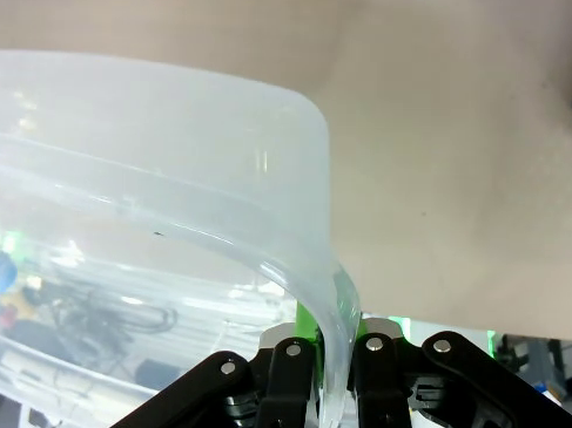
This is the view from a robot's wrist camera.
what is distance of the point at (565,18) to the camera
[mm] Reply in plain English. The camera sees the point at (565,18) at a depth of 232 mm.
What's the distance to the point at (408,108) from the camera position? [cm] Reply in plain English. The camera sees the point at (408,108) at a depth of 30.1 cm.
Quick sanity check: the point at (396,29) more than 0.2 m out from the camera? yes
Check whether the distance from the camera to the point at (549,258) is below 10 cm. no
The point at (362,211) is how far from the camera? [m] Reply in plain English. From where the picture was taken, the point at (362,211) is about 0.368 m away.
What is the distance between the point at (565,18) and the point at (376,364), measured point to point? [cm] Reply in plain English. The vector from the point at (565,18) to the point at (376,364) has a length of 27.9 cm.
